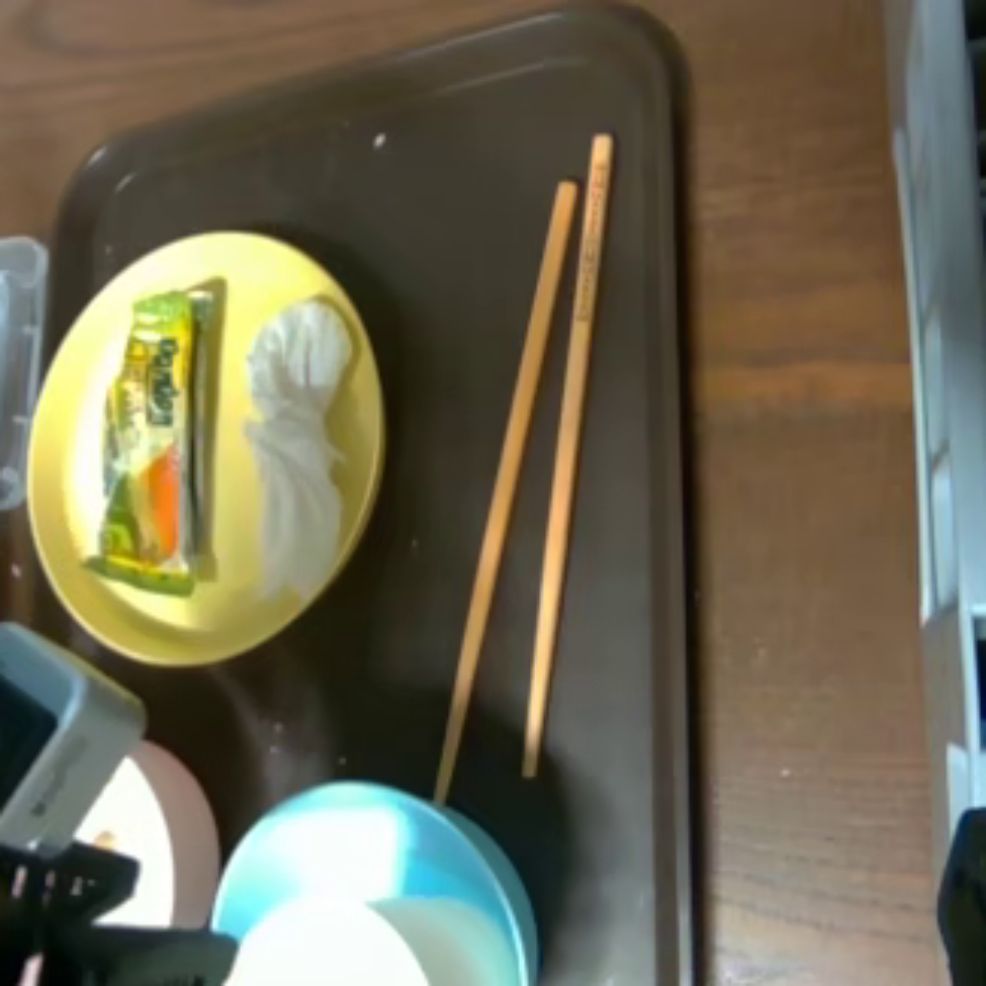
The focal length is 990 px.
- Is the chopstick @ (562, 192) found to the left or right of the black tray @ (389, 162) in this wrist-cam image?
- right
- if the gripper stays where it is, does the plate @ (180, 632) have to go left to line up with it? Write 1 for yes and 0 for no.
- 0
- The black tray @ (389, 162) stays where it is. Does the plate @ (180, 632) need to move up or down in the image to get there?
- up
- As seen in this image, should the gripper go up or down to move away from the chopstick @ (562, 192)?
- down
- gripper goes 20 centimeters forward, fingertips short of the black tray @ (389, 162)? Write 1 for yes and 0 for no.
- 1
